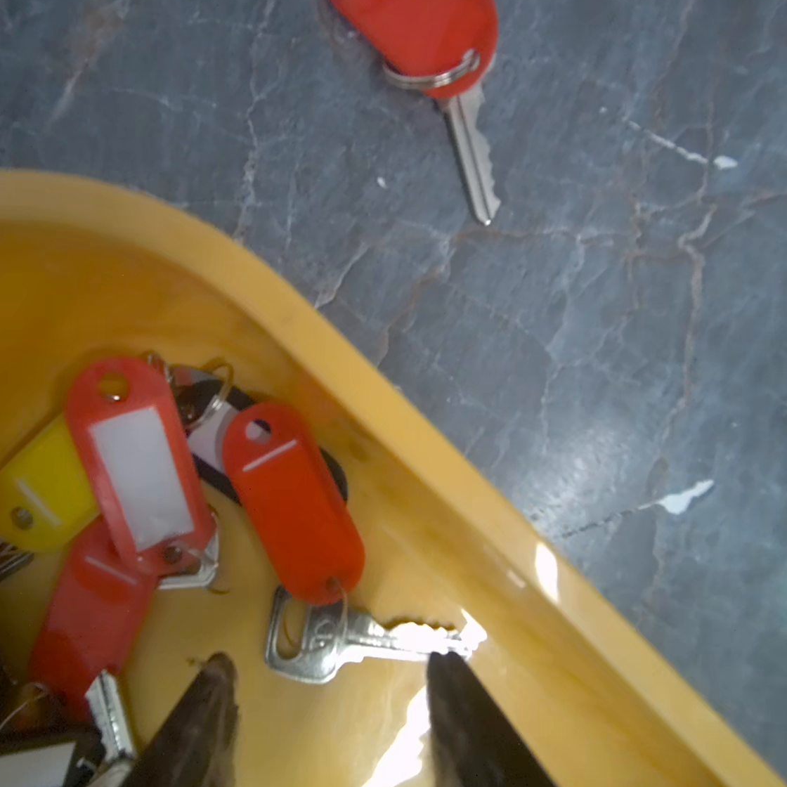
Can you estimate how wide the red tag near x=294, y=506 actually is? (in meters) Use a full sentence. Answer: From the image, the width of the red tag near x=294, y=506 is estimated at 0.022 m.
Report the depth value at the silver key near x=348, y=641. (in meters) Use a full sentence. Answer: Seen from the camera, the silver key near x=348, y=641 lies at a depth of 0.119 m.
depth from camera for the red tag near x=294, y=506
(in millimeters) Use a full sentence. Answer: From where the picture was taken, the red tag near x=294, y=506 is about 112 mm away.
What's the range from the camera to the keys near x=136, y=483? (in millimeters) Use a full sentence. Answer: The keys near x=136, y=483 is at a depth of 104 mm.
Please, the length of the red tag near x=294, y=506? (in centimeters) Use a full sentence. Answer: From one end to the other, the red tag near x=294, y=506 is roughly 4.8 cm.
